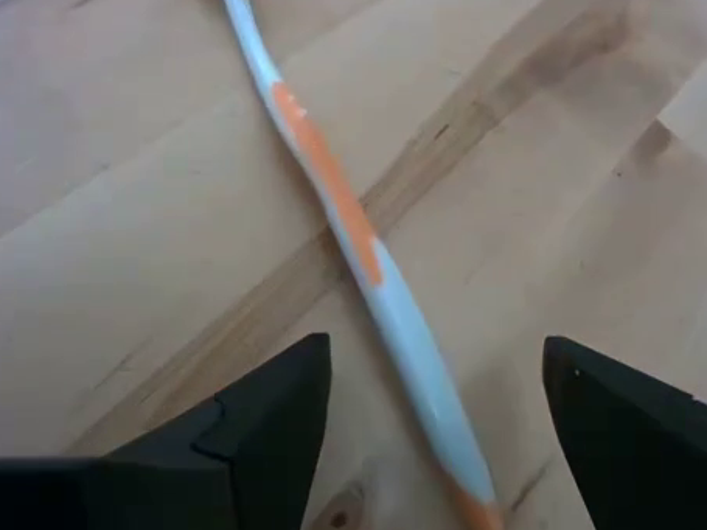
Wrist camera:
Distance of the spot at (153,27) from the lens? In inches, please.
5.3in.

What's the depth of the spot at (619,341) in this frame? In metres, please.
0.125m.

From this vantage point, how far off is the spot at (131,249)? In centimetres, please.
11.2cm.

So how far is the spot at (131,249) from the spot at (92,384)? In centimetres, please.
2.9cm.

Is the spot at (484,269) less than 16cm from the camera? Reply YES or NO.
YES.

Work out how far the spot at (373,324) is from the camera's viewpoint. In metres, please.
0.116m.

